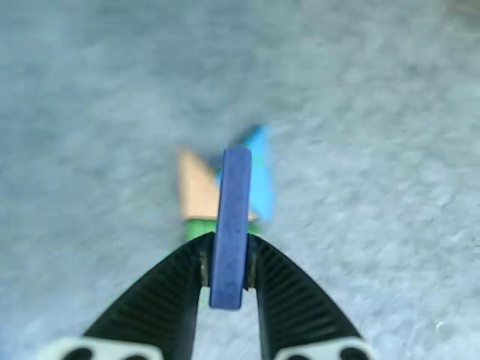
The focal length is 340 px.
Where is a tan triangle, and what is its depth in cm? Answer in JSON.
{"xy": [197, 185], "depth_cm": 15.9}
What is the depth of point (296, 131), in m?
0.16
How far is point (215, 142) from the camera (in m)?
0.16
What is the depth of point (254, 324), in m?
0.20
